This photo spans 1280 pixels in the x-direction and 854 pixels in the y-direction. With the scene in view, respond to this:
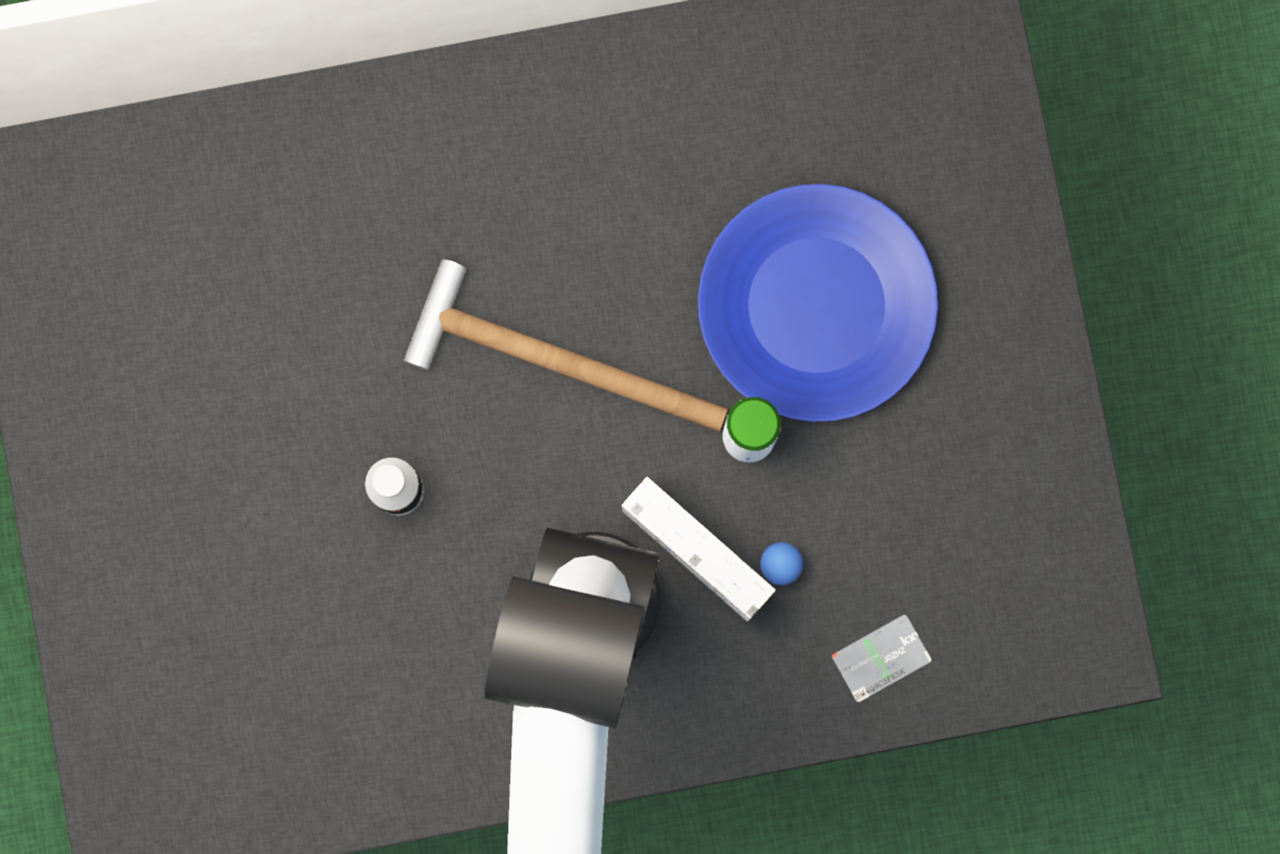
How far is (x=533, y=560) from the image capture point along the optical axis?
2976 mm

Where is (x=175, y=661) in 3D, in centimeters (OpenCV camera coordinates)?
(-46.7, 23.6, 296.6)

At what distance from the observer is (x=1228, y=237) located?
369.2 cm

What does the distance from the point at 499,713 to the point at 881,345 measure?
1.758 feet

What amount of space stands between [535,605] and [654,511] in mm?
535

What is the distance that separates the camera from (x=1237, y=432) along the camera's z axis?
3.67 m

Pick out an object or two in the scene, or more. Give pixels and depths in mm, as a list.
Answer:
- card (881, 658): 2965 mm
- box (697, 549): 2891 mm

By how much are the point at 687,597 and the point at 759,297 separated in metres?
0.31

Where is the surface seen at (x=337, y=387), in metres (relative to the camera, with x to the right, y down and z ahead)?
(-0.307, -0.040, 2.993)

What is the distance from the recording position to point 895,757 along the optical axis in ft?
11.91

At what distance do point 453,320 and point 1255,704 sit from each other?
1.24 m

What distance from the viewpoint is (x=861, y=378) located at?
2983 mm

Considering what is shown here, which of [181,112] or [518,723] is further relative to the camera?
[181,112]

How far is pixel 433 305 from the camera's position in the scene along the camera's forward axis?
297.5 centimetres

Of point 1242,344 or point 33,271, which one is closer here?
point 33,271

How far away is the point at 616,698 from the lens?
236.3 centimetres

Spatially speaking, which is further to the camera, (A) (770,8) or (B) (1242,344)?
(B) (1242,344)

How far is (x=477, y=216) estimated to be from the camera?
301.0cm
